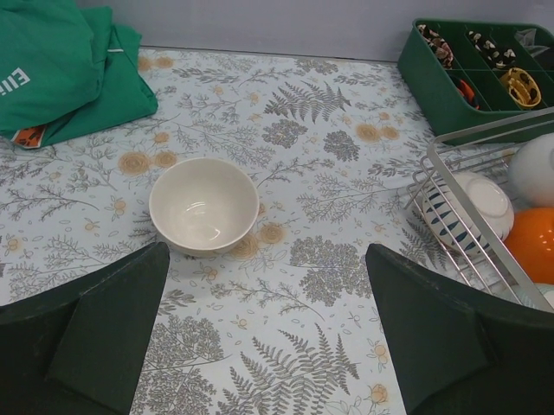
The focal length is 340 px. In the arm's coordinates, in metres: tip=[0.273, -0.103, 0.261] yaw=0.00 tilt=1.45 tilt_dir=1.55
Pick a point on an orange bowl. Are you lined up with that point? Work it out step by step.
Orange bowl: at (530, 241)
Going straight down, the gripper lands at: (224, 352)
Error right in the picture ~ 0.359 m
Error up in the picture ~ 0.130 m
Picture right, in the arm's axes = (cos(yaw), sin(yaw)) = (cos(0.00), sin(0.00)) = (1.000, 0.000)
Picture up, in the arm's axes = (-sin(yaw), cos(yaw)) = (0.000, 1.000)
Move = error right * picture right + error up * picture up = 0.359 * (1.000, 0.000) + 0.130 * (0.000, 1.000) = (0.359, 0.130) m
Goal = tip + move = (0.273, -0.103) + (0.359, 0.130) = (0.632, 0.027) m
Distance to move = sqrt(0.359**2 + 0.130**2) = 0.382 m
Lined up (within 0.02 m)? 0.382 >= 0.02, so no
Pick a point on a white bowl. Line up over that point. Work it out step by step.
White bowl: at (204, 202)
Going straight down, the gripper lands at: (224, 352)
Error right in the picture ~ -0.040 m
Error up in the picture ~ 0.172 m
Picture right, in the arm's axes = (cos(yaw), sin(yaw)) = (cos(0.00), sin(0.00)) = (1.000, 0.000)
Picture up, in the arm's axes = (-sin(yaw), cos(yaw)) = (0.000, 1.000)
Move = error right * picture right + error up * picture up = -0.040 * (1.000, 0.000) + 0.172 * (0.000, 1.000) = (-0.040, 0.172) m
Goal = tip + move = (0.273, -0.103) + (-0.040, 0.172) = (0.233, 0.069) m
Distance to move = sqrt((-0.040)**2 + 0.172**2) = 0.177 m
Lined up to begin with (within 0.02 m)? 0.177 >= 0.02, so no
